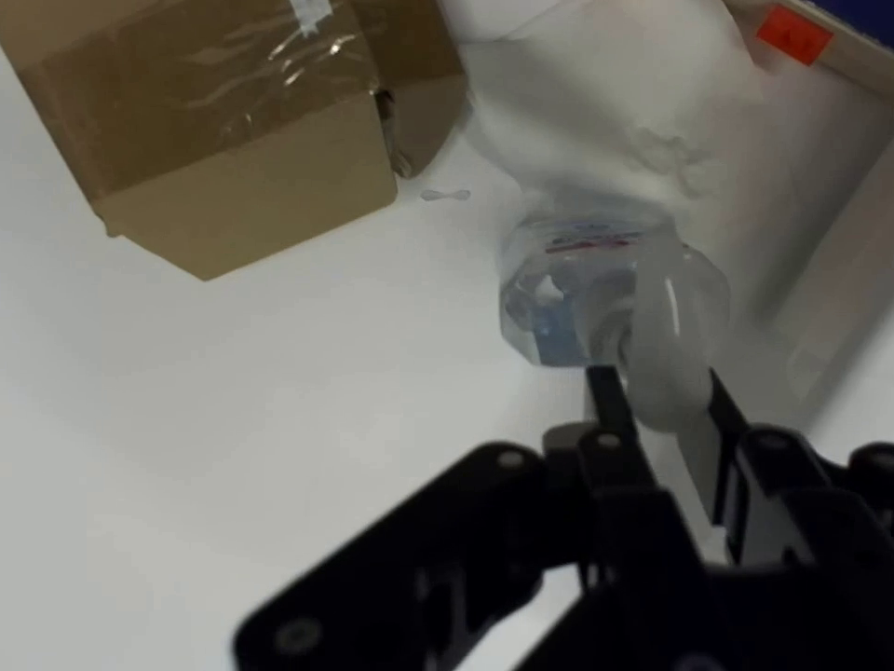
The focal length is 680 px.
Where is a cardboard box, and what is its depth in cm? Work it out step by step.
Location: (239, 113)
Endpoints: (54, 139), (444, 139)
Span in pixels = 444 - 54 = 390 px
Actual span ~ 13.7 cm
Distance from the camera = focal length * actual span / span in pixels = 680 * 13.7 / 390 = 23.9 cm
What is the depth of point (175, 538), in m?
0.345
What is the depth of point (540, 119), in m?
0.298
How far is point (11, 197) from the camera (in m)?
0.295
